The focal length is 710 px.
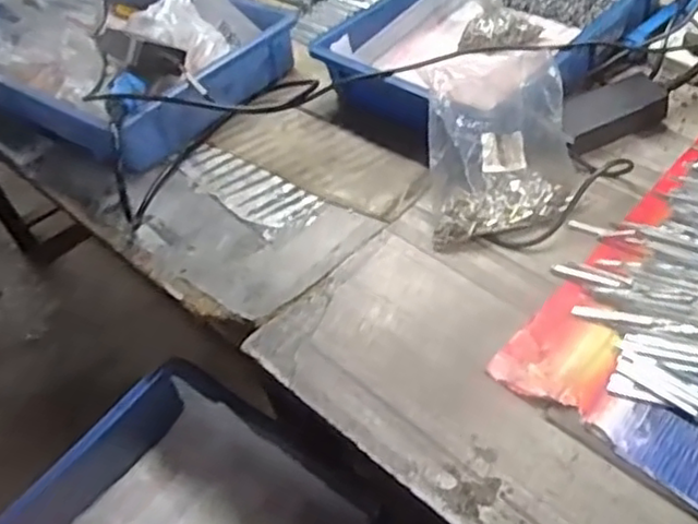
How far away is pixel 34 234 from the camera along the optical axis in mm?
1707

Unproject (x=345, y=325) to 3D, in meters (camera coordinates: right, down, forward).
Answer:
(0.002, 0.053, 0.643)

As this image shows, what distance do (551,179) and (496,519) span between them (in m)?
0.332

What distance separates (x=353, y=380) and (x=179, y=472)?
243 mm

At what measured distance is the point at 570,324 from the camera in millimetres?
594

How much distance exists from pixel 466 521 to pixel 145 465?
1.250 ft

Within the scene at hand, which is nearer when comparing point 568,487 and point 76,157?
point 568,487

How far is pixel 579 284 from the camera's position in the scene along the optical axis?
2.016 feet

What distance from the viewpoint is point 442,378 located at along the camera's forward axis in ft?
1.918

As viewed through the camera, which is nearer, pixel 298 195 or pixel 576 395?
pixel 576 395

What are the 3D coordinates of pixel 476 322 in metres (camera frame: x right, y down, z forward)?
(0.113, 0.051, 0.617)

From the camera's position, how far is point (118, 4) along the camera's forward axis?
43.28 inches

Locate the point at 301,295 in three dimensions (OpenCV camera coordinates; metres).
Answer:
(-0.038, 0.027, 0.680)

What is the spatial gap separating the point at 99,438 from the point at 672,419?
1.681 feet

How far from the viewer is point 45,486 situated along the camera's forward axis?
72.0 centimetres

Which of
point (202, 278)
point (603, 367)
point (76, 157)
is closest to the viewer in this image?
point (603, 367)

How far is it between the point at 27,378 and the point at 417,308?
42.96 inches

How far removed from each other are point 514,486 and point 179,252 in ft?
1.312

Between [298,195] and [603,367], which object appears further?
[298,195]

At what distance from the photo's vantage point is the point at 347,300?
2.171 feet

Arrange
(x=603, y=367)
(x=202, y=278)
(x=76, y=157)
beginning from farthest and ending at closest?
1. (x=76, y=157)
2. (x=202, y=278)
3. (x=603, y=367)

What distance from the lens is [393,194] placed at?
74.6 cm

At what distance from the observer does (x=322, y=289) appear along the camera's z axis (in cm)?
67.8
